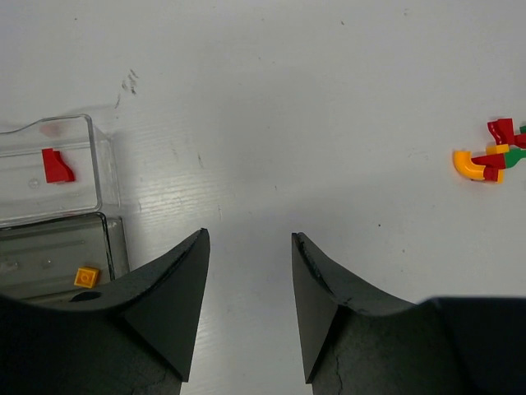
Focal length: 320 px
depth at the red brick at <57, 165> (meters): 0.299
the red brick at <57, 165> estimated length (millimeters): 32
